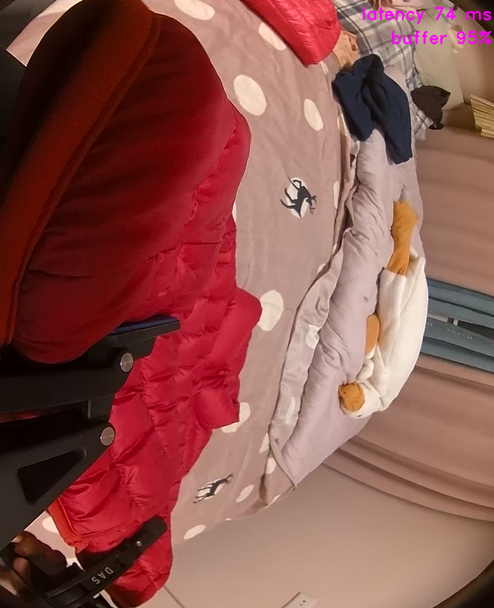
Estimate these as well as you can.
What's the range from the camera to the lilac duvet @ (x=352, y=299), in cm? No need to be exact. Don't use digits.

fifty-one centimetres

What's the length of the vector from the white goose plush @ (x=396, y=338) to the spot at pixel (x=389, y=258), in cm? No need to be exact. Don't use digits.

twenty-four centimetres

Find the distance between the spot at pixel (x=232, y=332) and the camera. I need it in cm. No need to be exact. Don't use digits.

twenty-nine centimetres

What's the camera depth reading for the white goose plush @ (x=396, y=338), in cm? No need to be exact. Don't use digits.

sixty-three centimetres

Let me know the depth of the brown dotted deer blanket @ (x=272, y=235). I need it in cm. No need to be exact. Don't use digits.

thirty-seven centimetres

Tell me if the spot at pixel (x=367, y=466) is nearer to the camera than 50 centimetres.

no

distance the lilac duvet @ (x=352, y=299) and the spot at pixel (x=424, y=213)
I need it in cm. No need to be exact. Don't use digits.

one hundred seven centimetres

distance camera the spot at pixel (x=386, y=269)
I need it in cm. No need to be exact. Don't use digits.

sixty-four centimetres

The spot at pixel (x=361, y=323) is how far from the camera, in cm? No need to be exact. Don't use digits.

fifty-four centimetres

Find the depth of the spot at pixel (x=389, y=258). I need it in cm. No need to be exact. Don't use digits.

sixty-two centimetres

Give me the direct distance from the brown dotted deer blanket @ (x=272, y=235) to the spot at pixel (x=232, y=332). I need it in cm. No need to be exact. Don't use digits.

seventeen centimetres

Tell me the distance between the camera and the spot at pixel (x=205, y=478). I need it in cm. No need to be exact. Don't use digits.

thirty-nine centimetres

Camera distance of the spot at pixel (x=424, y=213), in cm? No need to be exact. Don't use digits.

one hundred five centimetres

